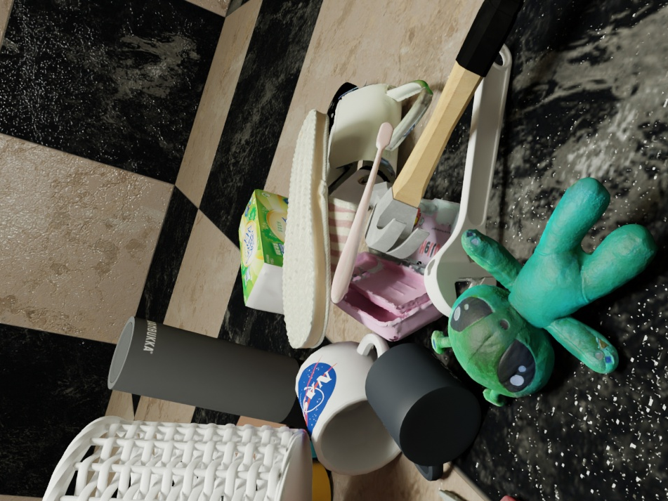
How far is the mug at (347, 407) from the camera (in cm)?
61.2
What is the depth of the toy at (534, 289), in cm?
44.5
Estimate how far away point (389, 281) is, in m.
0.631
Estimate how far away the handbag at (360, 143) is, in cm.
74.9
